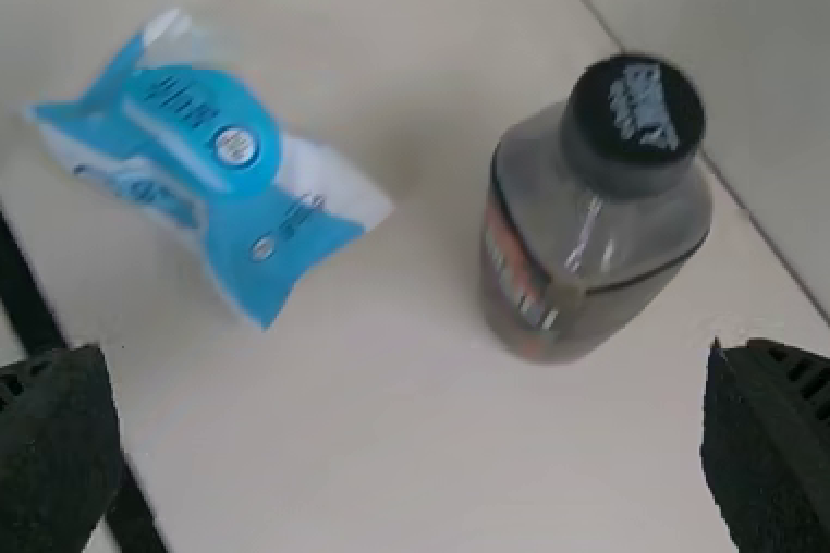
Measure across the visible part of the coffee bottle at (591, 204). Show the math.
Actual span ≈ 7.3 cm
Opposite edges: (525, 119), (658, 290)
Apparent span = √((658 - 525)² + (290 - 119)²) = 217 px
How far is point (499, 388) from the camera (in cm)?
37.8
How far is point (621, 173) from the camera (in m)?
0.238
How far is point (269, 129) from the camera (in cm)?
34.2
